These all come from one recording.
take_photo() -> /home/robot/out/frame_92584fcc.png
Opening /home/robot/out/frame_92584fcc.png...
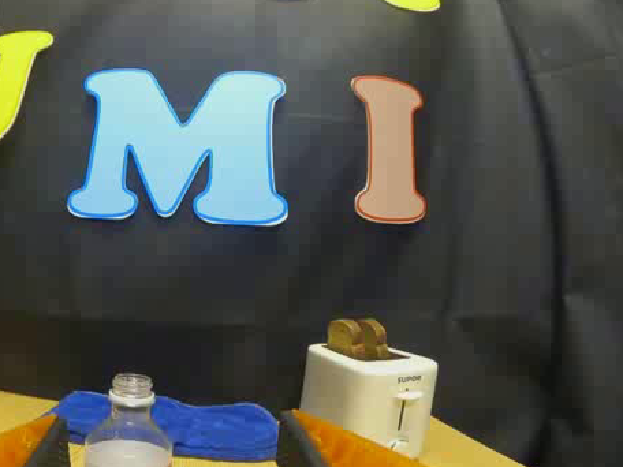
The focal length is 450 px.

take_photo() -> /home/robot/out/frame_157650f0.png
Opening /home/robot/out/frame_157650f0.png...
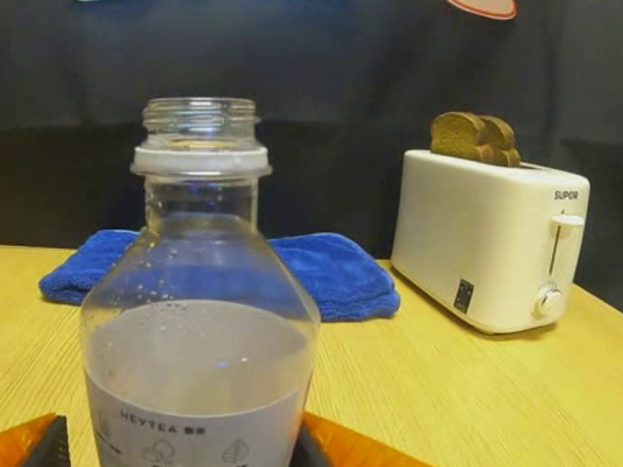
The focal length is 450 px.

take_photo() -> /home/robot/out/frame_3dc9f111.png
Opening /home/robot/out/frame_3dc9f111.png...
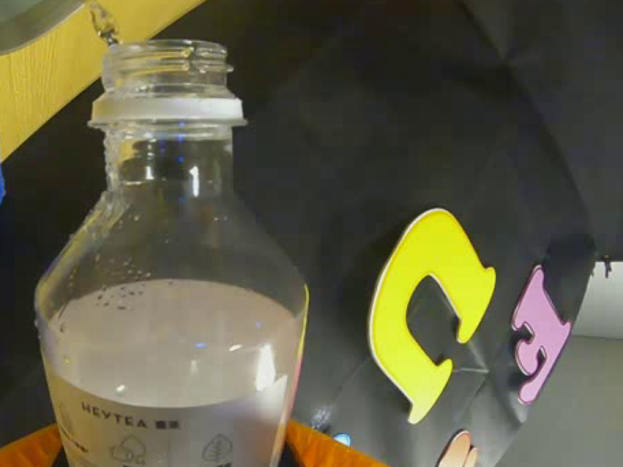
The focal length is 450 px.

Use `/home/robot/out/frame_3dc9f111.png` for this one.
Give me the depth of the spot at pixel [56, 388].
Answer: about 7.5 centimetres
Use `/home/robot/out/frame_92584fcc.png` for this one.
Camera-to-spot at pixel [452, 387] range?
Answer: about 70.5 centimetres
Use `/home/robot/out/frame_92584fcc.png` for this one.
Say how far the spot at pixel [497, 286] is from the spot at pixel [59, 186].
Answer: about 78.3 centimetres
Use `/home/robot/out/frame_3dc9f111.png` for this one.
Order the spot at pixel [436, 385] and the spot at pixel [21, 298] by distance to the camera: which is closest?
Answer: the spot at pixel [21, 298]
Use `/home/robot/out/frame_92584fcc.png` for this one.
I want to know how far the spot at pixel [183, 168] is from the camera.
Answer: about 63.3 centimetres
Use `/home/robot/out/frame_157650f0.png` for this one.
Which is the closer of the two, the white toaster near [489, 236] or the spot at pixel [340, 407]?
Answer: the spot at pixel [340, 407]
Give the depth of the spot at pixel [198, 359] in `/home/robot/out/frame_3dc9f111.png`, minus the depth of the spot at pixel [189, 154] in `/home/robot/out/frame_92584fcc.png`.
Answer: -56.6 centimetres
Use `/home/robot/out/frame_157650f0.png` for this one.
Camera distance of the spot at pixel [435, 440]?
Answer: about 22.1 centimetres
